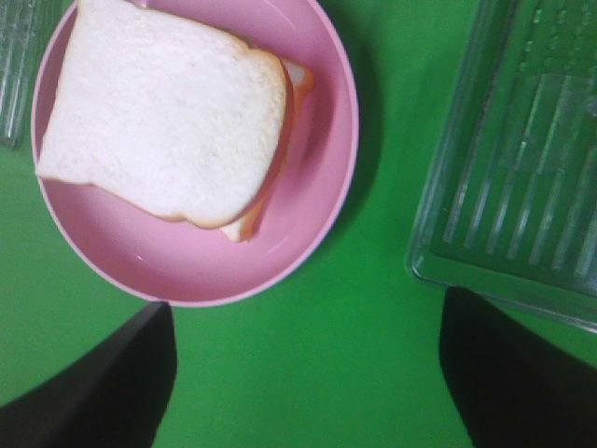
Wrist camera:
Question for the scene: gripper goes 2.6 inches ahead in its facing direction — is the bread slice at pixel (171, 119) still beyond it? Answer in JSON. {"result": true}
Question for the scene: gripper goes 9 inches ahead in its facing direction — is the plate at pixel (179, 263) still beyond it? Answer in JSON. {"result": false}
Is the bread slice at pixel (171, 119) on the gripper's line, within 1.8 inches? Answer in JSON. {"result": false}
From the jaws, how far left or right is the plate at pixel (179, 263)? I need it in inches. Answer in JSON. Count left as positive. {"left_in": 2.9}
